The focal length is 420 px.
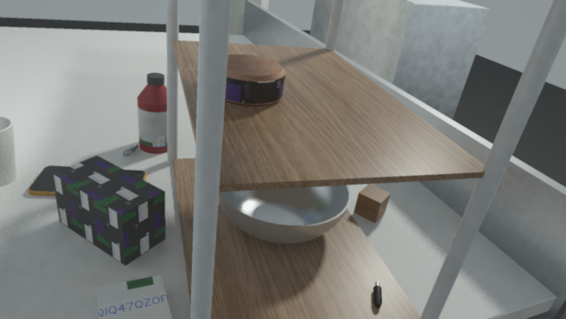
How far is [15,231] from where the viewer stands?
550 mm

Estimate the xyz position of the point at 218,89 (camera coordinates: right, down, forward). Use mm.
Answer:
(-41, -45, 266)

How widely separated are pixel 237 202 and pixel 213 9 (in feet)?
1.390

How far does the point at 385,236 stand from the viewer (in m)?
0.644

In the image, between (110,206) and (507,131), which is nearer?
(507,131)

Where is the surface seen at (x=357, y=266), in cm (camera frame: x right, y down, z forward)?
(10.1, 14.5, 56.7)

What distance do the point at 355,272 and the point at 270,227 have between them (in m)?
0.135

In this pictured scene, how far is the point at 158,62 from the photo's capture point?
123.4 centimetres

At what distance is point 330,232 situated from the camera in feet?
2.045

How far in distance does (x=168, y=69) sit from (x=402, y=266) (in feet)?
1.526

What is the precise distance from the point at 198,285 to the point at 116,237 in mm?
208

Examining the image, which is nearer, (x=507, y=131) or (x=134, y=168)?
(x=507, y=131)

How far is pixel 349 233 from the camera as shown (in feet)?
2.061

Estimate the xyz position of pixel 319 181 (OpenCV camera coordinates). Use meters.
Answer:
(0.030, 0.018, 0.338)

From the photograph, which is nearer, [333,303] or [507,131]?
[507,131]

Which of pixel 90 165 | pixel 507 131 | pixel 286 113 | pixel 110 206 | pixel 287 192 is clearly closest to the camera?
pixel 507 131

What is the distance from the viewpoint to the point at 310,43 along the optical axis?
1162 mm

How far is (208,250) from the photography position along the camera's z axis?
0.331 meters

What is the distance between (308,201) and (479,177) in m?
0.315

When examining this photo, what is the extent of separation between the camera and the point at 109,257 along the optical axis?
532mm

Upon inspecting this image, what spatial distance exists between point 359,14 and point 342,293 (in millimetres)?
1517

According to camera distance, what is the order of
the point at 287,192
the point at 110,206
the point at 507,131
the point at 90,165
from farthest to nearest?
the point at 287,192 → the point at 90,165 → the point at 110,206 → the point at 507,131

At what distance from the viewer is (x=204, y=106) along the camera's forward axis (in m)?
0.270
